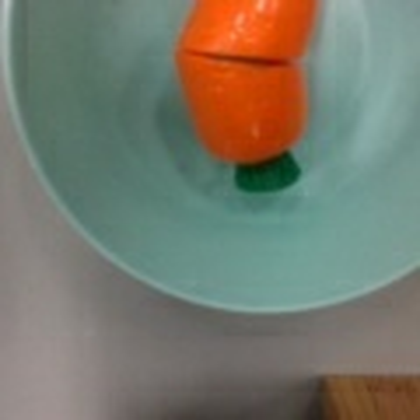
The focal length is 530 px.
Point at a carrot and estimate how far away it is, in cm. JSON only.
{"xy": [264, 29], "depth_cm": 13.3}
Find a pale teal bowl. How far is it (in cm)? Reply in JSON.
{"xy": [99, 106], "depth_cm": 15.9}
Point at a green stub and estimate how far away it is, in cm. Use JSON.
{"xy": [281, 173], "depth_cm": 16.1}
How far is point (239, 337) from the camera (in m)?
0.21
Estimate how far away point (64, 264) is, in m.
0.20
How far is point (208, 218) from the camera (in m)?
0.17
